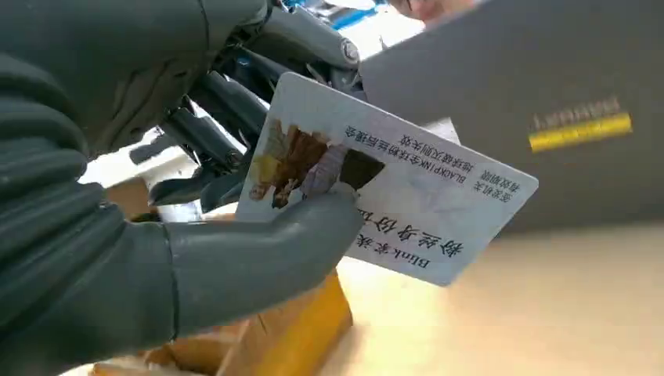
1. Between the spot at (280,314) and the spot at (369,272), which is nearer the lens?
The spot at (280,314)
2. Determine the distance from the spot at (369,272) to the spot at (280,314).
190 millimeters
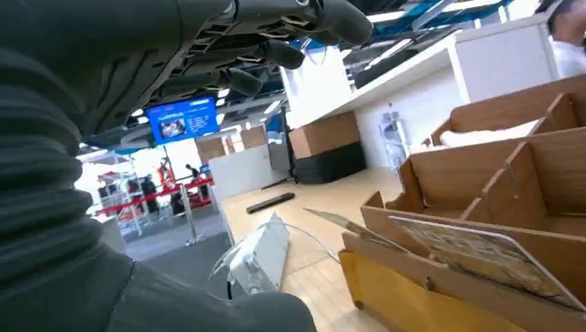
3. Between the spot at (388,252) and the spot at (508,254), which is nearer the lens?
The spot at (508,254)
4. Determine the distance from the spot at (388,252) to the spot at (479,259).
80 millimeters
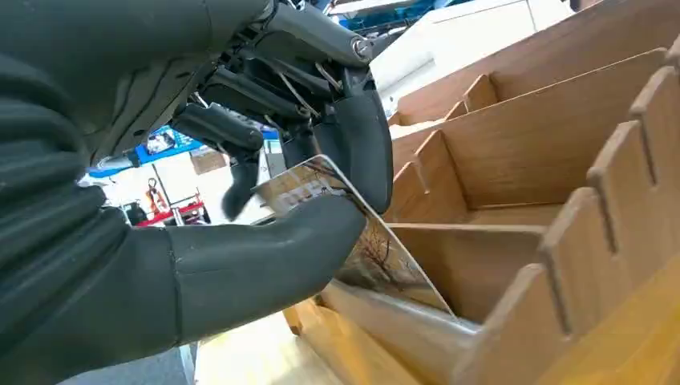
5. Between the spot at (590,324) and the spot at (378,314), which is nearer the lens?
The spot at (590,324)
6. Determine the distance from the spot at (587,159) to the spot at (410,315).
101 millimeters
